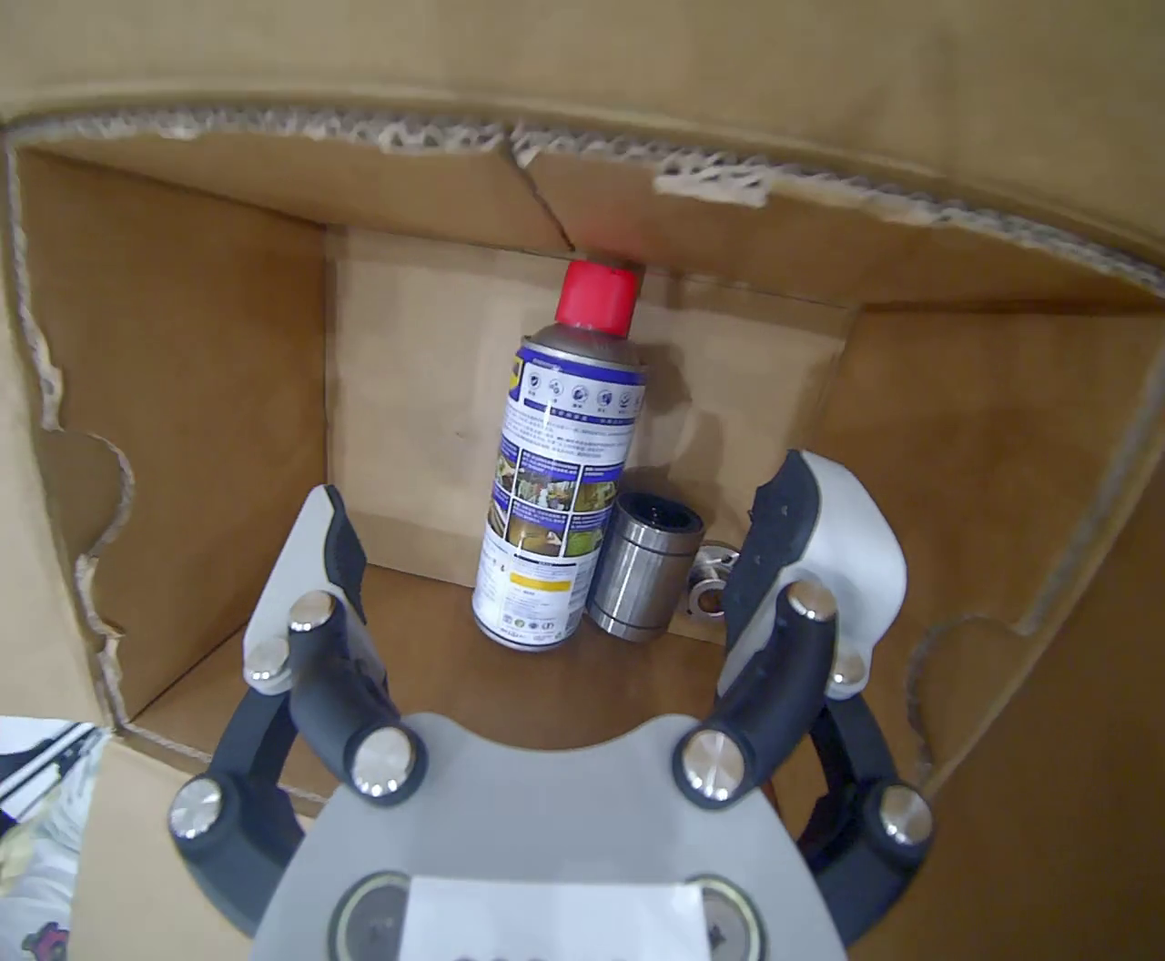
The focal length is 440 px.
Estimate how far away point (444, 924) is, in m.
0.05
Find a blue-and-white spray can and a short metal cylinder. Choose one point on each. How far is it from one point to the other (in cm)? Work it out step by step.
Blue-and-white spray can: pixel (561, 492), depth ≈ 19.9 cm
Short metal cylinder: pixel (643, 573), depth ≈ 22.3 cm
Difference across the image ≈ 6.1 cm
Depth difference = 22.3 − 19.9 = 2.4 cm
Total distance = √(difference across the image² + depth difference²) = √(6.1² + 2.4²) = 6.6 cm
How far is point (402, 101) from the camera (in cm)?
7.5
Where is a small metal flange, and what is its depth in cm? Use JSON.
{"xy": [710, 583], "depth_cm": 25.2}
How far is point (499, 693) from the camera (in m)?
0.23
